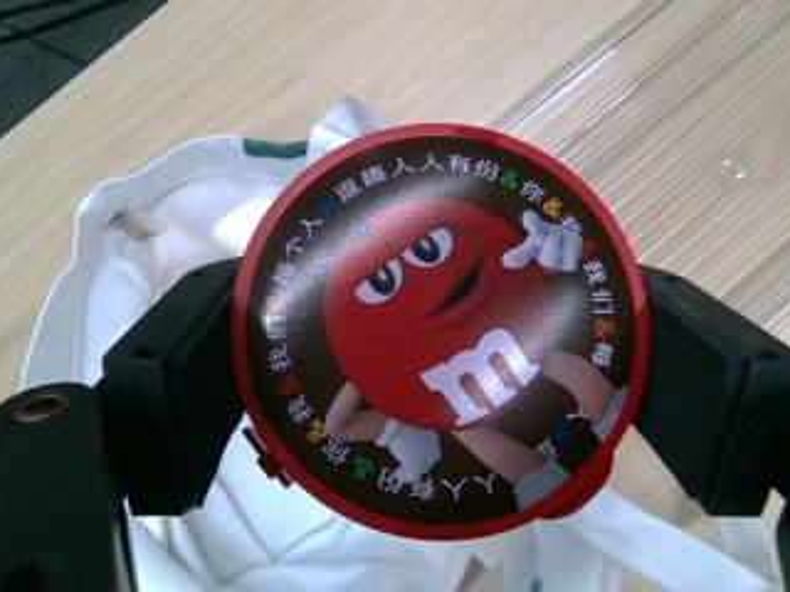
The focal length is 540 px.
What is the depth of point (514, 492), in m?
0.08
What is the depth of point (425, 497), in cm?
8.5
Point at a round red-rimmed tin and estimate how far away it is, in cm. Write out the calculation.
Position in the image: (440, 358)
Edges: (233, 331), (648, 331)
Size in the image = 648 - 233 = 415 px
Physical size ~ 6.7 cm
Depth = focal length * physical size / size in the image = 540 * 6.7 / 415 = 8.7 cm
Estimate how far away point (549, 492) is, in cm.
8.4
